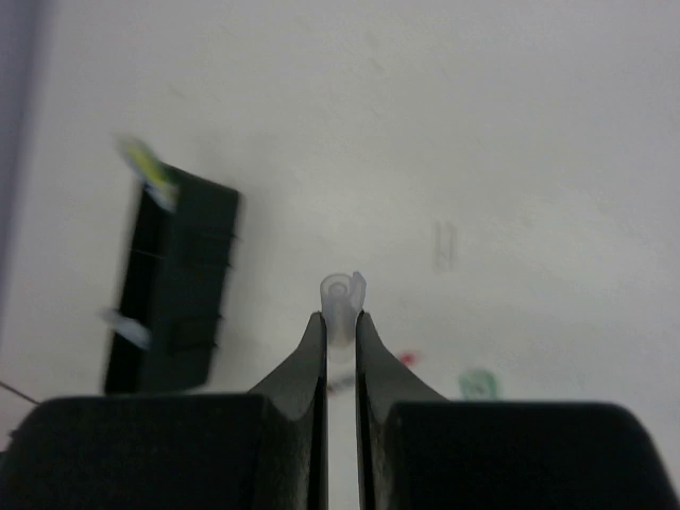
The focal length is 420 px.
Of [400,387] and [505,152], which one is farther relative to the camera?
[505,152]

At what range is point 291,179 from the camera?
405 millimetres

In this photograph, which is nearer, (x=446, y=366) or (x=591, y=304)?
(x=591, y=304)

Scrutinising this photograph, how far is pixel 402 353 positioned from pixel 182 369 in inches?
8.39

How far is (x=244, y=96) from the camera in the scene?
1.383 ft

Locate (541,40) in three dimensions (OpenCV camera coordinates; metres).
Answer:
(0.149, -0.171, 0.320)

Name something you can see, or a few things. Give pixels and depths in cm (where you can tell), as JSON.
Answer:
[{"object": "narrow black plastic organiser", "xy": [175, 282], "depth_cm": 37.5}, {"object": "small clear plastic tube", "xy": [340, 294]}]

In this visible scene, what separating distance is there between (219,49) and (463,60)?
0.253 metres

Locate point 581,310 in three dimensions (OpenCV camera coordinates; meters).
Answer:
(0.178, 0.038, 0.316)

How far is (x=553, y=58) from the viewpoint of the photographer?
0.318 metres

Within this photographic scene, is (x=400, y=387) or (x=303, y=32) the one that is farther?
(x=303, y=32)

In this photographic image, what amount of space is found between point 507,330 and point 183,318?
289mm

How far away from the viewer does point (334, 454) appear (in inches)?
15.63

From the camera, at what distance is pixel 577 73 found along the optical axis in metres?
0.312

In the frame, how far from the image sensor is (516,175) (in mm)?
330

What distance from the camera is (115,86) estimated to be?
0.488 metres

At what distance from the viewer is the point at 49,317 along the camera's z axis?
1.785ft

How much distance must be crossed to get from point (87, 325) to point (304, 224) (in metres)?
0.328
